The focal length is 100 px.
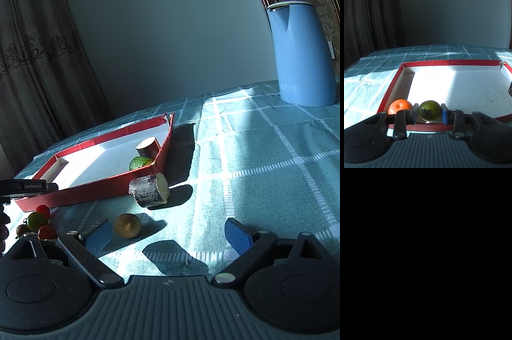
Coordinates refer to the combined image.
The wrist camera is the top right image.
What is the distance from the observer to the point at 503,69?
0.846 feet

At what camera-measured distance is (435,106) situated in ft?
0.452

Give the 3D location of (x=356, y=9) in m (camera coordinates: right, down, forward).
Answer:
(-0.574, -0.577, 0.485)

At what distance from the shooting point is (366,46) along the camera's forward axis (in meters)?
0.712

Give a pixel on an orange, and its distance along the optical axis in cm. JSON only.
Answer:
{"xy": [400, 106], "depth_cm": 15.5}

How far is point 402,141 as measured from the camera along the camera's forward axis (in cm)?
5.5

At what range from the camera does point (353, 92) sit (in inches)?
9.71

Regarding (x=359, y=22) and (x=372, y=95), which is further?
(x=359, y=22)

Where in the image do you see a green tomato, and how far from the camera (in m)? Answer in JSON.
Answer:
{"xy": [430, 110], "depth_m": 0.134}

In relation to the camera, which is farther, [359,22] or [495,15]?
[495,15]

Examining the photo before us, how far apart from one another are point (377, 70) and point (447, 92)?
272 millimetres

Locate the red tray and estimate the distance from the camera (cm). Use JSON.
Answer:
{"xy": [450, 62], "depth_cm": 28.1}

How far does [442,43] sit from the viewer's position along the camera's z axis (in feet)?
3.588

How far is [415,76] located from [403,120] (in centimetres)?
20.9

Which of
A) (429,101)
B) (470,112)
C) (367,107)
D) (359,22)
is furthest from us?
(359,22)

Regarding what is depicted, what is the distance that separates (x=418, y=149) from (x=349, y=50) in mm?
951

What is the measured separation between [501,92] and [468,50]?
12.14 inches

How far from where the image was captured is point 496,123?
0.211ft

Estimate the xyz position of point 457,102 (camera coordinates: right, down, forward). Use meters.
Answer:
(0.060, 0.038, 0.196)

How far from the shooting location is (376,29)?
0.768 meters
